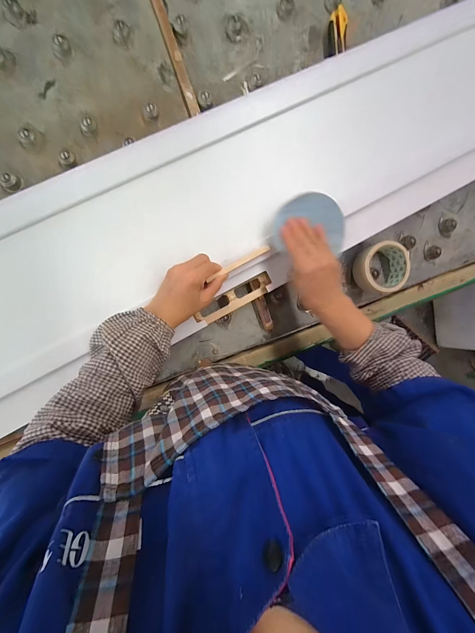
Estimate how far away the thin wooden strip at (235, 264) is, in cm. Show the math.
Endpoints: (206, 282), (269, 247)
Real size ≈ 11.2 cm
Apparent size = sqrt((269 - 206)^2 + (282 - 247)^2) = 72 px
Focal length ≈ 250 px
Distance = focal length * real size / apparent size = 250 * 11.2 / 72 = 38.9 cm
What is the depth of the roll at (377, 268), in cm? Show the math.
Endpoints: (351, 268), (410, 268)
Real size ≈ 11.3 cm
Apparent size = 410 - 351 = 59 px
Distance = focal length * real size / apparent size = 250 * 11.3 / 59 = 47.9 cm
